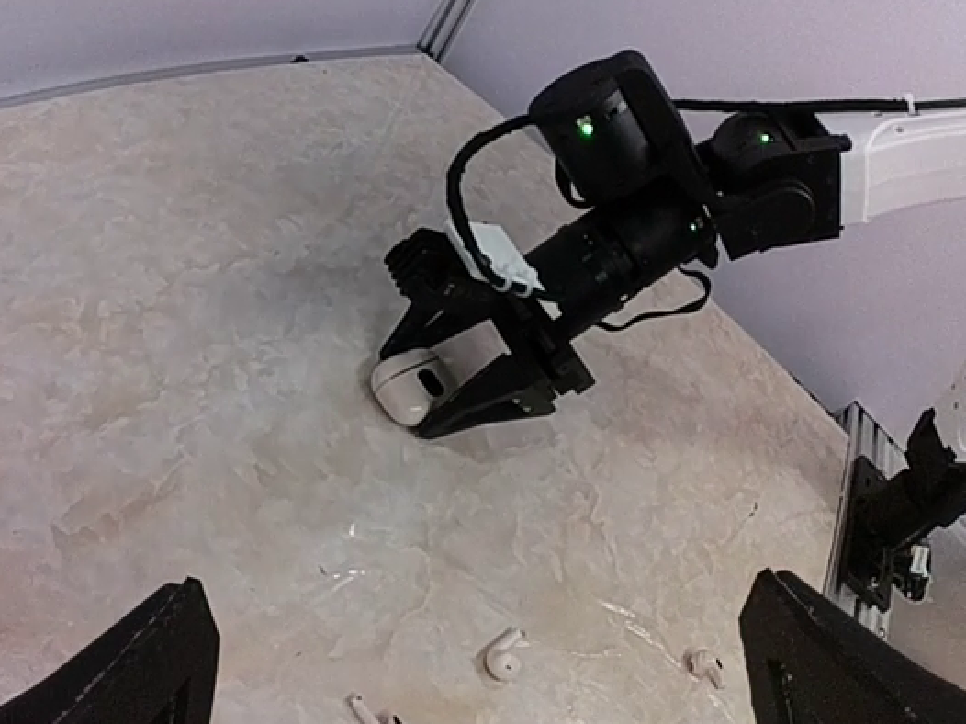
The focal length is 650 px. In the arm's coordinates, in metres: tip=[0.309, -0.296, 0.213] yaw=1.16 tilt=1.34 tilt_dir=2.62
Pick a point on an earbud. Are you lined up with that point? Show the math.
Earbud: at (500, 662)
Spot straight below the gripper: below the picture
Gap right in the picture ≈ 0.115 m
Gap up in the picture ≈ 0.065 m
Picture right, in the arm's axes = (cos(yaw), sin(yaw)) = (cos(1.16), sin(1.16)) = (0.399, 0.917)
Picture up, in the arm's axes = (-sin(yaw), cos(yaw)) = (-0.917, 0.399)
Move = gap right × picture right + gap up × picture up = 0.115 × (0.399, 0.917) + 0.065 × (-0.917, 0.399) = (-0.014, 0.131) m
Goal = tip + move = (0.309, -0.296) + (-0.014, 0.131) = (0.295, -0.165) m
Distance to move = √((-0.014)² + 0.131²) = 0.132 m
Lined up (within 0.02 m)? 0.132 ≥ 0.02, so no
